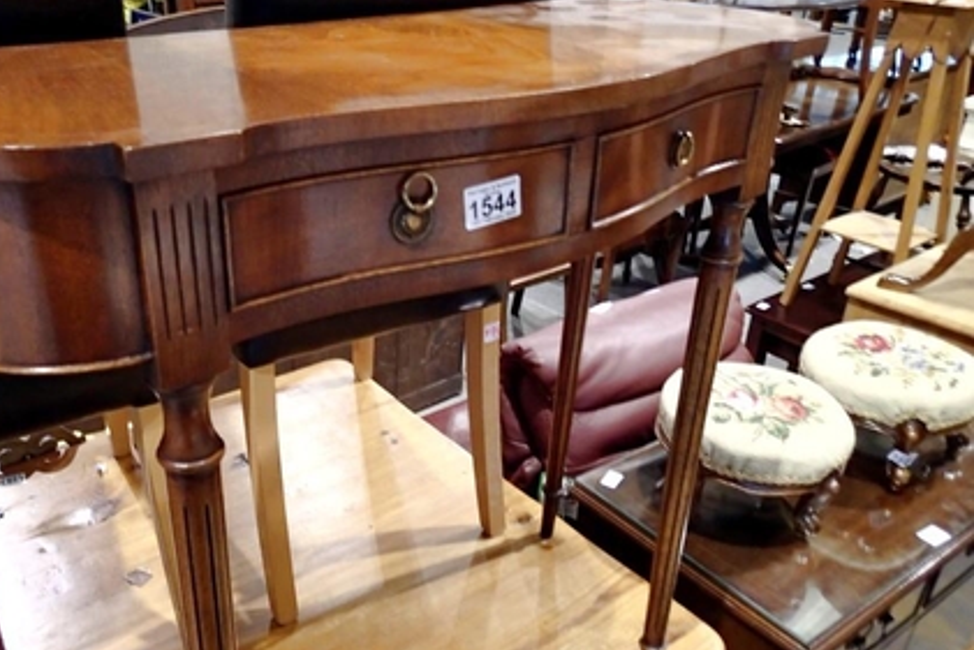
The length of the brass hardware at (415,209) is about 58 mm.
The camera's distance to the brass hardware at (415,209) comes out to 987 mm.
The depth of the tapered table leg at (688,426) is 1346 mm.
